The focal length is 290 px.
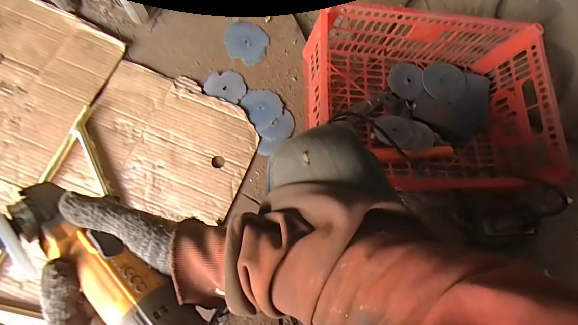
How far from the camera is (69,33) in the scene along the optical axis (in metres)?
0.57

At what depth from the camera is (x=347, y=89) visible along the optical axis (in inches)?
23.91

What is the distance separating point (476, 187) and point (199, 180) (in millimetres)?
541

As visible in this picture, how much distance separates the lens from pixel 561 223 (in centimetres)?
62.1

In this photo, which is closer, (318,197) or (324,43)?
(318,197)

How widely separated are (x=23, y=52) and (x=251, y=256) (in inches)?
25.13

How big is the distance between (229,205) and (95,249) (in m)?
0.29

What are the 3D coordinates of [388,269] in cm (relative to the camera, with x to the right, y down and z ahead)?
(7.2, 7.7, 20.8)

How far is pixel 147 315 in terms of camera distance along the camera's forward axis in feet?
0.79

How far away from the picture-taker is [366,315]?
0.21 metres

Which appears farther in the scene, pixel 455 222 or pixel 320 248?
pixel 455 222

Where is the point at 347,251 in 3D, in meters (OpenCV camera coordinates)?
(0.045, 0.068, 0.222)

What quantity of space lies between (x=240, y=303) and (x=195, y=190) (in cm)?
32.9

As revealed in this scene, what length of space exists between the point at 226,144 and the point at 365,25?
342 mm

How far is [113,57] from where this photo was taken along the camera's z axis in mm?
577

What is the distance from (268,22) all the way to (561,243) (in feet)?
2.57

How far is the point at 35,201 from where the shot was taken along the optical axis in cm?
27.4

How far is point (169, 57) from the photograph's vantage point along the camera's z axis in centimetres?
60.2

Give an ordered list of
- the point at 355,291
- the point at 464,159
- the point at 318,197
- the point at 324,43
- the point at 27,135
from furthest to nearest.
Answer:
the point at 464,159
the point at 27,135
the point at 324,43
the point at 318,197
the point at 355,291

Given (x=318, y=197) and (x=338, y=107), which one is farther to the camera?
(x=338, y=107)

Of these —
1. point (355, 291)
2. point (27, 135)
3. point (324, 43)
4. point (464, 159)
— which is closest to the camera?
point (355, 291)

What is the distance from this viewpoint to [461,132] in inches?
24.48

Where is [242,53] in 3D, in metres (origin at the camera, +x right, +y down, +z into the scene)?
(-0.098, -0.229, 0.611)
